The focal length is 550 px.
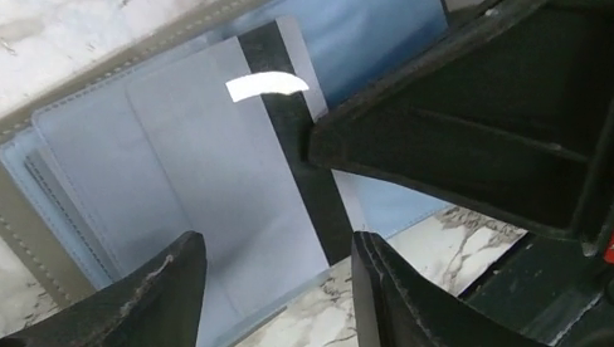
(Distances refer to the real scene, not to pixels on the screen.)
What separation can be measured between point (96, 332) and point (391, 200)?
0.14 meters

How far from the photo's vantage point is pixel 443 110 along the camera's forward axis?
15.0 cm

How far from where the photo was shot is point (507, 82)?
5.49 inches

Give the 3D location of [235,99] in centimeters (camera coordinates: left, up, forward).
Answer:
(2.1, 2.2, 16.5)

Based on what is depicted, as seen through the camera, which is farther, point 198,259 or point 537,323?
point 537,323

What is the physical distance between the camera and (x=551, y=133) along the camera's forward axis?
13.9cm

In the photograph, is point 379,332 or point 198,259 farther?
point 198,259

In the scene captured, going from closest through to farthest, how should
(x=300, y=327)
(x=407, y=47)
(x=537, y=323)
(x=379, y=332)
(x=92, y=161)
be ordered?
(x=379, y=332)
(x=92, y=161)
(x=407, y=47)
(x=300, y=327)
(x=537, y=323)

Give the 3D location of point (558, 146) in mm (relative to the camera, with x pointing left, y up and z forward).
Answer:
(-63, 7, 136)

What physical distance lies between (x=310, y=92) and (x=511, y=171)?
0.07 meters

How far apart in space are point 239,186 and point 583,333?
0.728 feet

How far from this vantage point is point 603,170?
0.13 meters

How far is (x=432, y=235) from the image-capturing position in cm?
22.7

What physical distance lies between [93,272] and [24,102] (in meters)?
0.05

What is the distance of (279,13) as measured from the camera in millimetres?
167

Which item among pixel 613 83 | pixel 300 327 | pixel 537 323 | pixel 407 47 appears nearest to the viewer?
pixel 613 83

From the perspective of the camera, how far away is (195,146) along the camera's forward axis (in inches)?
6.44

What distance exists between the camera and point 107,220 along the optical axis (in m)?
0.16

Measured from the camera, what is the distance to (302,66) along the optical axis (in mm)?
170

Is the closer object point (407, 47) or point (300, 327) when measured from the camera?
point (407, 47)

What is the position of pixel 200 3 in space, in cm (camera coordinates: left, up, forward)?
(3.2, 5.1, 16.2)

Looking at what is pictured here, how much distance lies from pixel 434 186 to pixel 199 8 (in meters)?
0.09

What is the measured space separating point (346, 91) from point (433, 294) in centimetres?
9.3
